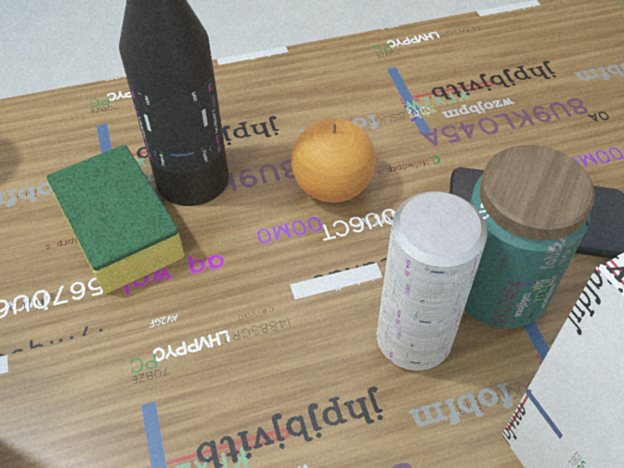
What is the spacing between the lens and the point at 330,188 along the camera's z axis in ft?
1.77

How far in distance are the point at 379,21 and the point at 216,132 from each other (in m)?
1.53

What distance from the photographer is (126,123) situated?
0.63 metres

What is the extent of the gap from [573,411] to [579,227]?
0.12 metres

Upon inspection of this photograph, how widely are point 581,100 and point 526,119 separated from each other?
6.1 cm

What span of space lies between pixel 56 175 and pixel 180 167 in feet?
0.32

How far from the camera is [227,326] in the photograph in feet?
1.67

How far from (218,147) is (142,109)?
7.0cm

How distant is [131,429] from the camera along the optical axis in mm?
464

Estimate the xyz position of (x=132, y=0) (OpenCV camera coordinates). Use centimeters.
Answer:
(-11.1, -14.4, 44.2)

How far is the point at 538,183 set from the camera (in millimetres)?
430

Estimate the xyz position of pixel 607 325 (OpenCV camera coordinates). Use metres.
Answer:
(0.130, 0.040, 0.312)

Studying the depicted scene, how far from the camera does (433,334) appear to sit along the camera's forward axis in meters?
0.44

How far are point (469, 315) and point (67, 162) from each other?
1.154 ft

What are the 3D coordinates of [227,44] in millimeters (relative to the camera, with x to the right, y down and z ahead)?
(-225, -504, 1899)

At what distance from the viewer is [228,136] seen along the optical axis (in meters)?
0.62

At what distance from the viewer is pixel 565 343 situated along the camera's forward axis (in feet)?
1.15

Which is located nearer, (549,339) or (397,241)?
(397,241)

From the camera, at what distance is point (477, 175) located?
1.910 feet
